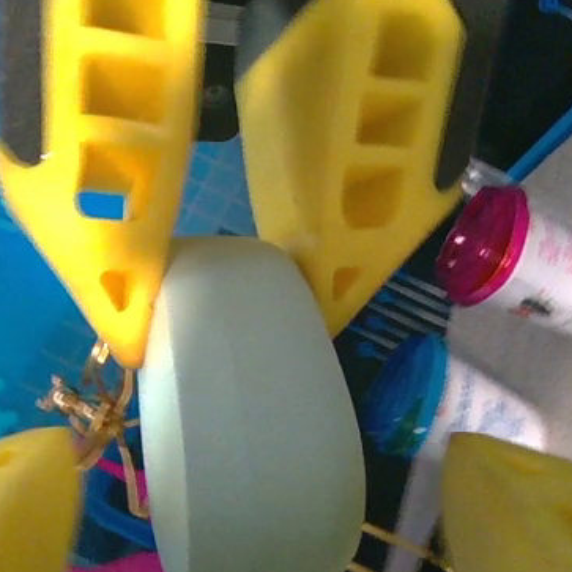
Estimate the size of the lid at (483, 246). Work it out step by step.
Real size ≈ 9.1 cm
Edge pixels: (455, 303), (513, 187)
Size in pixels = √((513 - 455)² + (303 - 187)²) = 130 px
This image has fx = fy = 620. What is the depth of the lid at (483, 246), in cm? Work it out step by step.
Distance = focal length · real size / size in pixels = 620 · 9.1 / 130 = 43.4 cm
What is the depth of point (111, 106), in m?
0.087
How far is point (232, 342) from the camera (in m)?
0.086
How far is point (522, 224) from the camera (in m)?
0.406
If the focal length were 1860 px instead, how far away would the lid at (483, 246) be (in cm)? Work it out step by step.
Distance = focal length · real size / size in pixels = 1860 · 9.1 / 130 = 130.2 cm
